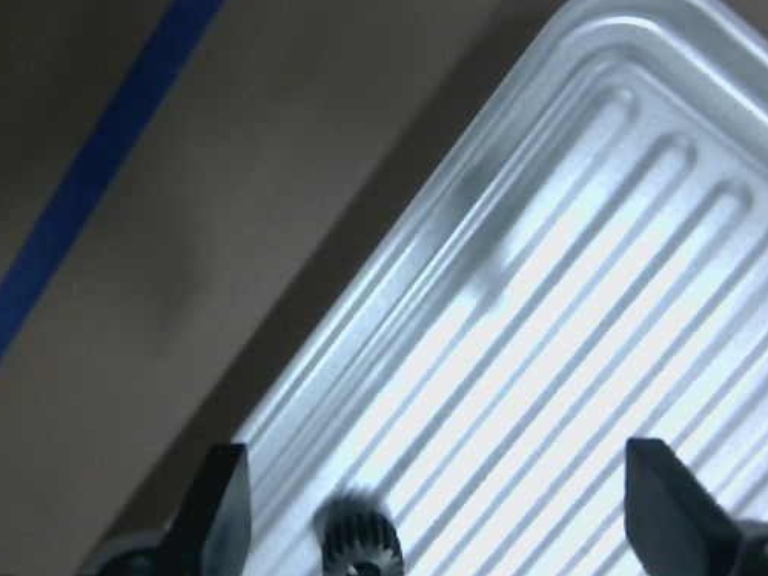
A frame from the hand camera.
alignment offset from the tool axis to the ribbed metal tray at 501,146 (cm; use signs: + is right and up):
[+1.8, +7.1]
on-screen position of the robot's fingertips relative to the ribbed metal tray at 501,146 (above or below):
below
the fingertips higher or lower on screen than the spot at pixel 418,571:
higher
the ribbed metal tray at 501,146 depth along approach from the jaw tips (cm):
2.7
